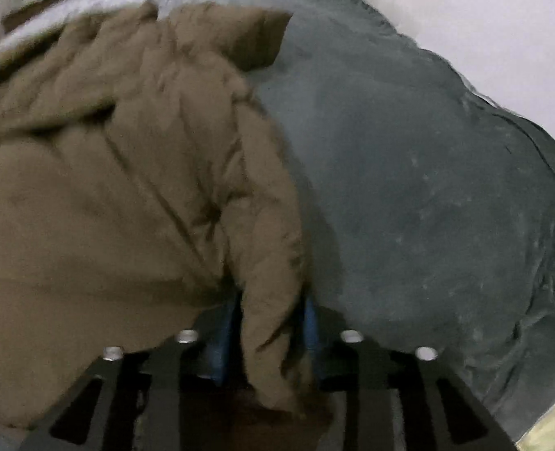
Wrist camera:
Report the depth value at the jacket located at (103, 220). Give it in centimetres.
The camera is 12.0 centimetres from the jacket located at (103, 220).

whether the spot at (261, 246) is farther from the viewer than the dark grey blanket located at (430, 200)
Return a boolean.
false

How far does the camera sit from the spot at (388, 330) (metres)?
Somewhere near 0.163 metres.

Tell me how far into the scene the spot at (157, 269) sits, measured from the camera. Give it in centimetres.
Roughly 11.4 centimetres from the viewpoint.

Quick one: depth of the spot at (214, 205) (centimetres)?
Depth: 13.5 centimetres.

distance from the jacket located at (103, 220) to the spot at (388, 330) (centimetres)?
About 20.4 centimetres apart.

